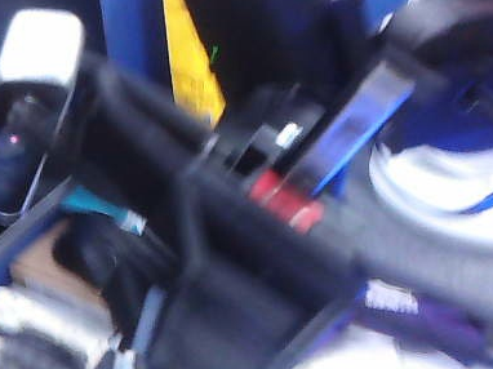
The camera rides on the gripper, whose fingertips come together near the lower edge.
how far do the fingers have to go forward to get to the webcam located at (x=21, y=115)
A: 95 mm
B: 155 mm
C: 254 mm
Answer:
A
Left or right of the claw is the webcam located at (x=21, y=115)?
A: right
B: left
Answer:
B
